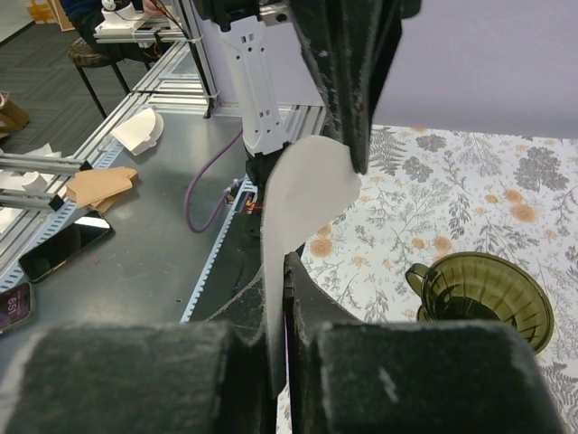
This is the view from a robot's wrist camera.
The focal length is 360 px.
Q1. Measure the straight-line distance from the point at [435, 100] to the point at [150, 88]. Answer in cm.
A1. 78.2 centimetres

Q2. How far does the camera sit from the point at [250, 299] (cm)?
A2. 9.4 centimetres

Q3. Is the distance from the camera to the point at [242, 323] smaller than the distance from the camera to the point at [466, 105]?
A3. yes

Q4. I'm trying to figure out if the point at [158, 318] or the point at [143, 52] is closer to the camera. Which?
A4. the point at [158, 318]

Q5. Which is farther away in this picture, the point at [435, 100] or the point at [150, 88]?
A5. the point at [150, 88]

Q6. Give me the direct distance from the point at [466, 105] to the point at [250, 299]. Answer in cm.
A6. 83.8 centimetres

